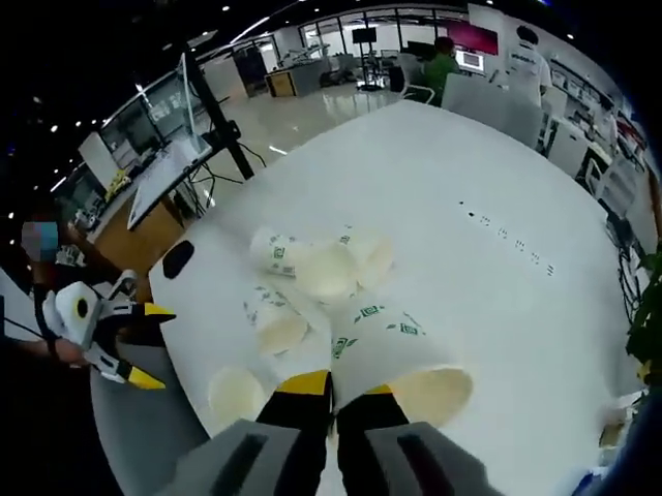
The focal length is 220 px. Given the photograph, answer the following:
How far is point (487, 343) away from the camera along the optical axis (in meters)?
0.230

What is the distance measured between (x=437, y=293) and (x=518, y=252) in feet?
0.653

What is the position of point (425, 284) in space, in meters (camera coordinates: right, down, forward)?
(0.135, 0.028, 0.295)

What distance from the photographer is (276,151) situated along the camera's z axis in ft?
6.619

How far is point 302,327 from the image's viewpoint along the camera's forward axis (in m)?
0.271

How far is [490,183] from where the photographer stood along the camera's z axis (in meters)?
0.387

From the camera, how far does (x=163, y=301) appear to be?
1.208 feet

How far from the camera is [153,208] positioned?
344 mm

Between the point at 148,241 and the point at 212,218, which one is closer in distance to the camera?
the point at 212,218

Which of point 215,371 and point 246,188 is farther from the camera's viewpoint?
point 246,188

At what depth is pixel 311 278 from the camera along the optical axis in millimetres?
243

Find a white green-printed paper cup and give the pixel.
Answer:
[389,345]

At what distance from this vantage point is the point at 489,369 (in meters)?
0.211

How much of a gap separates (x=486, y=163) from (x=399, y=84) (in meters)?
2.913

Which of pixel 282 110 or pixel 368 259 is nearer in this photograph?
pixel 368 259

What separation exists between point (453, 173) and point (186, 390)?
0.698 m

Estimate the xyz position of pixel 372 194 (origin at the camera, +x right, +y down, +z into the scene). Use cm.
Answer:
(8.0, -14.1, 41.2)

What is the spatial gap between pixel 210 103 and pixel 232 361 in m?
0.595
